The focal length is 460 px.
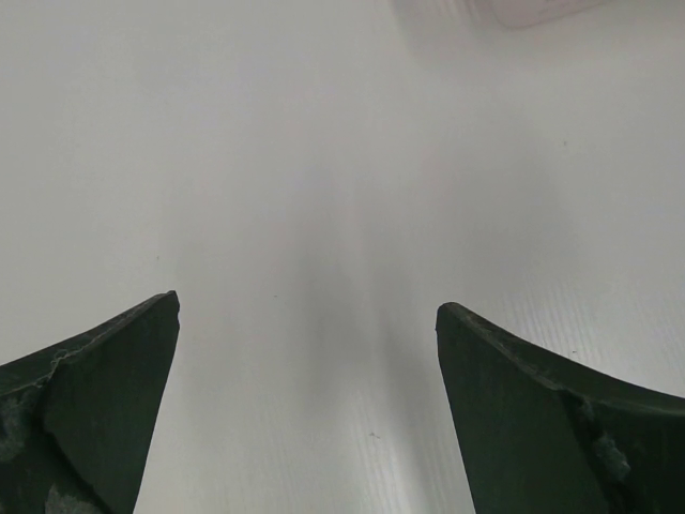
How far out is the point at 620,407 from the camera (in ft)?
0.22

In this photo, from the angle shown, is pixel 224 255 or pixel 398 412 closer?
pixel 398 412

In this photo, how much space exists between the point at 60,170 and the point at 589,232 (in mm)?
374

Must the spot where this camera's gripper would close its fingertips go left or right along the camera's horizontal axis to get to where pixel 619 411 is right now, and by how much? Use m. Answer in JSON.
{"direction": "right", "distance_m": 0.050}

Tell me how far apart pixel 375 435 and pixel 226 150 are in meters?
0.21

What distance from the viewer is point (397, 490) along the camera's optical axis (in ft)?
0.84

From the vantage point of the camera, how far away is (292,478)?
269mm

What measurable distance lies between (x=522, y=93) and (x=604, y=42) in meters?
0.05

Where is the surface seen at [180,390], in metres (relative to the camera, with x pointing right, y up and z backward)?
(-0.106, -0.087, -0.293)

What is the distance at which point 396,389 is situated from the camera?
0.877ft

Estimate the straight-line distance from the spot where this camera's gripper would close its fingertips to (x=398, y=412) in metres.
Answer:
0.14

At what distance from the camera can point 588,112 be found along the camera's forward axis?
0.28m

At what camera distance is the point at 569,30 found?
0.946ft

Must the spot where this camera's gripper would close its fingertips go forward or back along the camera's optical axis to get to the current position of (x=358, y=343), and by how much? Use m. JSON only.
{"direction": "forward", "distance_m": 0.128}

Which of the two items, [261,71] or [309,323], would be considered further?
[261,71]

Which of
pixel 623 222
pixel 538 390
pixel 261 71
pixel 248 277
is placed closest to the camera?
pixel 538 390

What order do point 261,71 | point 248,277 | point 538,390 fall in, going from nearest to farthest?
point 538,390
point 248,277
point 261,71

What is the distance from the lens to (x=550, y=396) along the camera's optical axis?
0.08 meters

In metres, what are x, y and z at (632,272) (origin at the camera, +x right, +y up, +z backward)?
(0.154, -0.008, -0.255)

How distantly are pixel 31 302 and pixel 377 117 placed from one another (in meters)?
0.29

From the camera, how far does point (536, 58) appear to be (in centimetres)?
28.9

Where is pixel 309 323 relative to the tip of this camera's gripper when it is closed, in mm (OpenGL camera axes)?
(-8, -24, -136)

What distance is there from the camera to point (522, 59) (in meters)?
0.29

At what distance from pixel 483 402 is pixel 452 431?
0.526 feet

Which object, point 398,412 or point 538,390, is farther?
point 398,412

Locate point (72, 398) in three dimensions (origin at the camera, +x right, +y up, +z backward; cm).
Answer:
(-5.0, -2.6, -8.3)

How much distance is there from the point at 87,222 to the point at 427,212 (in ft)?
0.81
